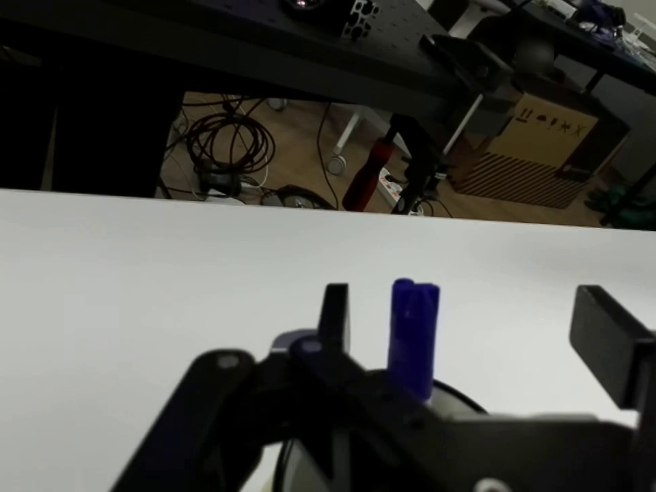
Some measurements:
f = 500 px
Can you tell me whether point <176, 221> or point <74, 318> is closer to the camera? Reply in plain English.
Of the two, point <176, 221> and point <74, 318>, the one nearest the camera is point <74, 318>.

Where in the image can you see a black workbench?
<240, 54>

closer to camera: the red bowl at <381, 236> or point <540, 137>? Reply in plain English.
I can't tell, because I don't see any red bowl.

